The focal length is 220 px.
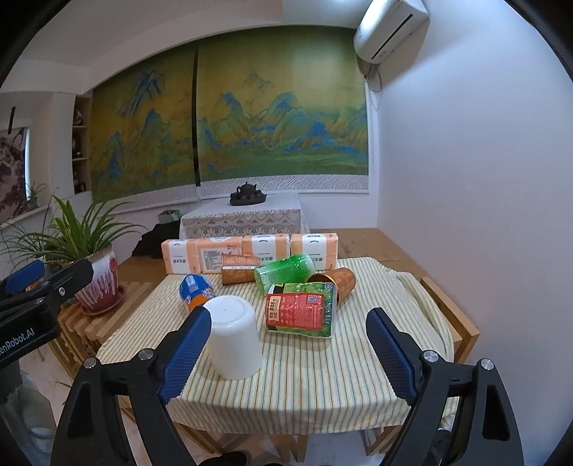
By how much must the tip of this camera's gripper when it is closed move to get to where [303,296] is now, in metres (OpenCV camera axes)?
(0.021, 0.031, 0.174)

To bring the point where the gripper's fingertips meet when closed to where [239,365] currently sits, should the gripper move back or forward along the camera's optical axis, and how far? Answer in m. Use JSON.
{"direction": "forward", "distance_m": 0.114}

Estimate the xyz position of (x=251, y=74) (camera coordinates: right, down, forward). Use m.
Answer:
(-0.302, -1.476, 1.431)

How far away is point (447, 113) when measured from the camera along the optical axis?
27.50 inches

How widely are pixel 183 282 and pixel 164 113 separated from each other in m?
1.953

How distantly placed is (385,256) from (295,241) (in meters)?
1.013

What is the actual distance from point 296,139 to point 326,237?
4.698 ft

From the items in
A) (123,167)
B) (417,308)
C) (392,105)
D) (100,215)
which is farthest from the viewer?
(100,215)

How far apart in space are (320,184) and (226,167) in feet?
2.665

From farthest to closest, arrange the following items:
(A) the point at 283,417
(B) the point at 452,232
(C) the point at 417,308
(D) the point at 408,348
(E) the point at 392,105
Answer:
(E) the point at 392,105 > (B) the point at 452,232 > (C) the point at 417,308 > (A) the point at 283,417 > (D) the point at 408,348

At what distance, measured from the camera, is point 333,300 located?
0.297 m

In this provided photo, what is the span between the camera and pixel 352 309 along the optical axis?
39.0 cm

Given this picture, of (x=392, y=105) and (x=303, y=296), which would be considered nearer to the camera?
(x=303, y=296)

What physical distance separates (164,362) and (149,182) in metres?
2.214

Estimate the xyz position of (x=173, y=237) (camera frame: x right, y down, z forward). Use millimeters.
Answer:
(-794, -75, 1390)

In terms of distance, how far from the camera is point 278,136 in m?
1.655

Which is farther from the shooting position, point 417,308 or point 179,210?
point 179,210

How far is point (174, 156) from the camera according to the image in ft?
5.502

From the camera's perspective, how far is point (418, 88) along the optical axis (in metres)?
0.870

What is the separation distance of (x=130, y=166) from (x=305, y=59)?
1923 mm

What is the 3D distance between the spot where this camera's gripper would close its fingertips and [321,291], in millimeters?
181

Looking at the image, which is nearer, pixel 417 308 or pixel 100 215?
pixel 417 308

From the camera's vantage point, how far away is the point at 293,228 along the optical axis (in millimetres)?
1194

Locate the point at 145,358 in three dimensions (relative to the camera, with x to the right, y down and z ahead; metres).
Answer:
(-0.056, 0.043, 0.066)

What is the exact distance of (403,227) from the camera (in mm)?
1387

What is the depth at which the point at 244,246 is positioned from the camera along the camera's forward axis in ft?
1.713

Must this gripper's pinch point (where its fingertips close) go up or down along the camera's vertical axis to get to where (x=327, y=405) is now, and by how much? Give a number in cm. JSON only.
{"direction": "down", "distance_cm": 15.1}
